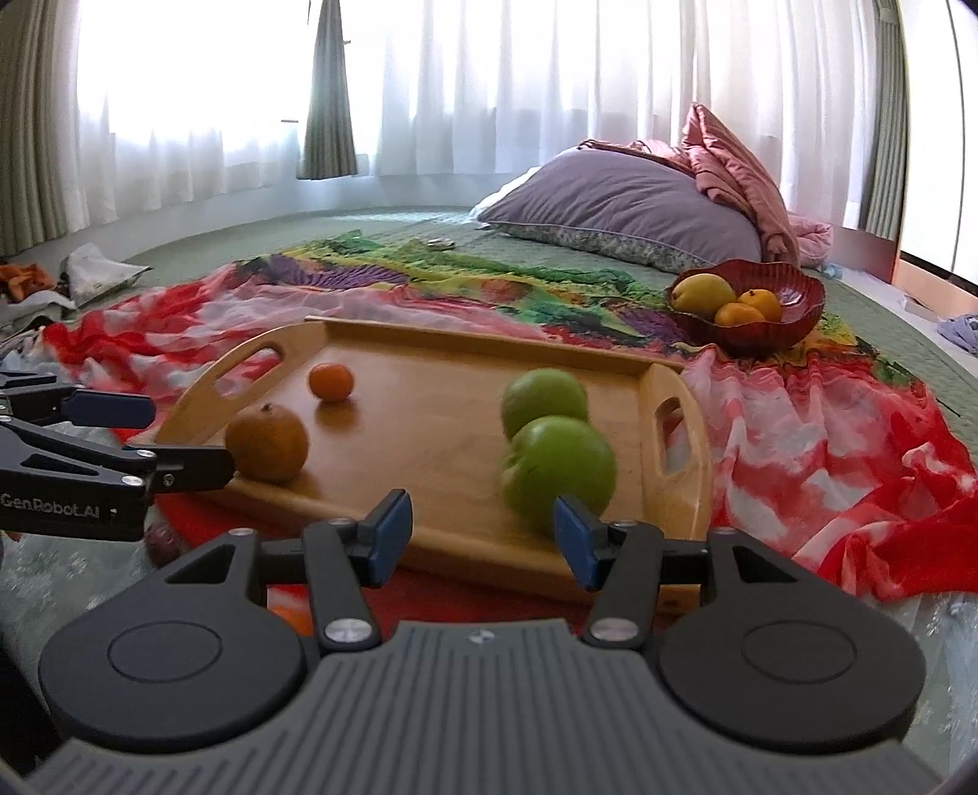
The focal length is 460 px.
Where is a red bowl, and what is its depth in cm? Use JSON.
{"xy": [799, 293], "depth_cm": 47.7}
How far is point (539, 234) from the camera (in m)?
1.014
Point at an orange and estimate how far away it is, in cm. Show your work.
Location: (330, 382)
Edge pixels: (331, 363), (331, 402)
Span in pixels = 402 - 363 = 39 px
Physical span ~ 2.9 cm
Distance from the camera = focal length * physical span / span in pixels = 460 * 2.9 / 39 = 34.2 cm
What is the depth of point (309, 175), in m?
1.590
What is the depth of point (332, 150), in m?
1.581
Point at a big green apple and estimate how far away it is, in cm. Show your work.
Location: (555, 457)
Edge pixels: (502, 489), (612, 452)
Span in pixels = sqrt((612 - 502)**2 + (489 - 452)**2) = 116 px
Physical span ~ 5.7 cm
Distance from the camera = focal length * physical span / span in pixels = 460 * 5.7 / 116 = 22.6 cm
